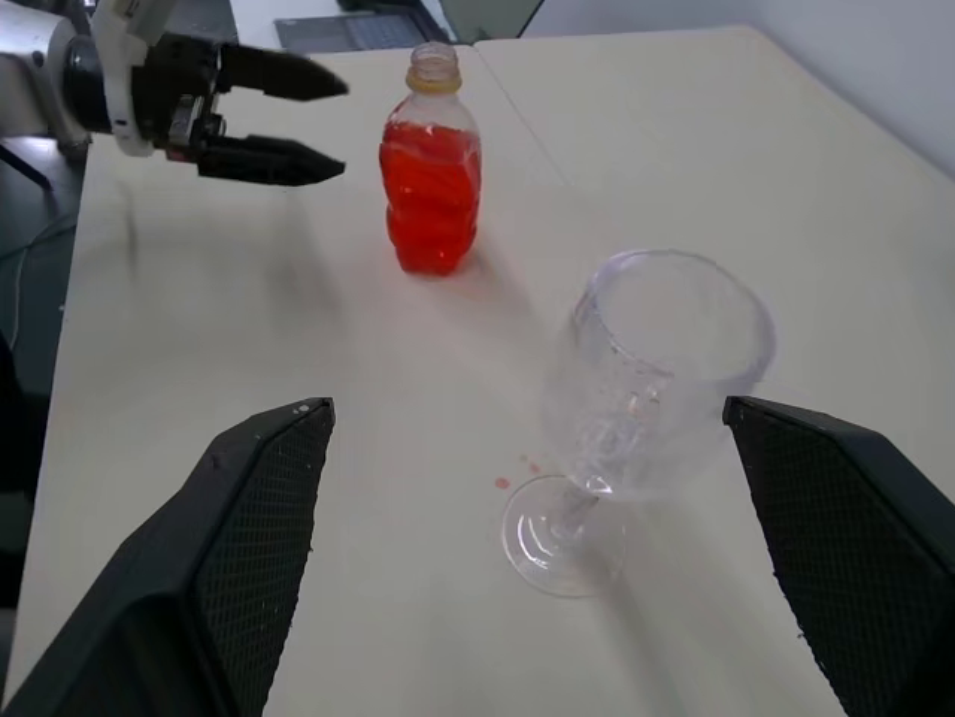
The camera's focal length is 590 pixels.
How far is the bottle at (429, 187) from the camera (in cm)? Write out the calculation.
Real size ≈ 14.8 cm
Opposite edges: (429, 42), (429, 274)
Apparent size = 274 − 42 = 232 px
Distance = focal length × real size ÷ apparent size = 590 × 14.8 ÷ 232 = 37.6 cm
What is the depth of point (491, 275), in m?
0.437
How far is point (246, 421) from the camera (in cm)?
8.6
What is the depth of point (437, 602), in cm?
28.5
